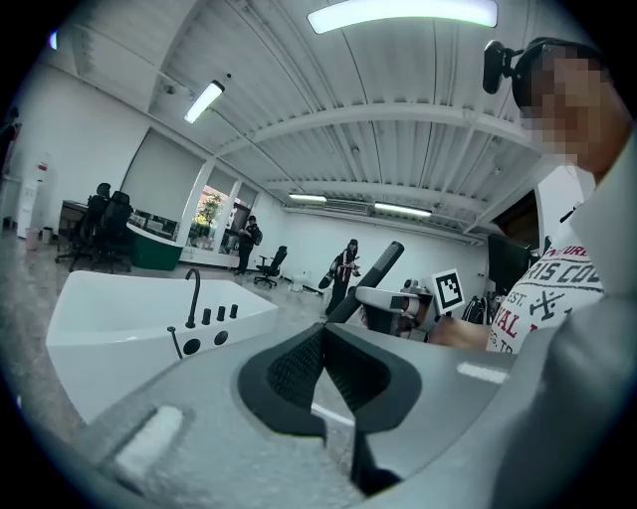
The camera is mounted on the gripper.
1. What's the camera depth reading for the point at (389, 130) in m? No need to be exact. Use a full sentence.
From where the picture was taken, the point at (389, 130) is about 1.5 m away.
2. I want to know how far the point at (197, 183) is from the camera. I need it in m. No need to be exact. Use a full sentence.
The distance between the lens and the point at (197, 183) is 2.8 m.
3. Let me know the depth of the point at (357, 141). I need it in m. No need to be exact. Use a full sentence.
The z-distance from the camera to the point at (357, 141) is 1.9 m.
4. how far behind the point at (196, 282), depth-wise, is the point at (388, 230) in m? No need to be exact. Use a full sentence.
From the camera, the point at (388, 230) is more distant than the point at (196, 282) by 3.4 m.
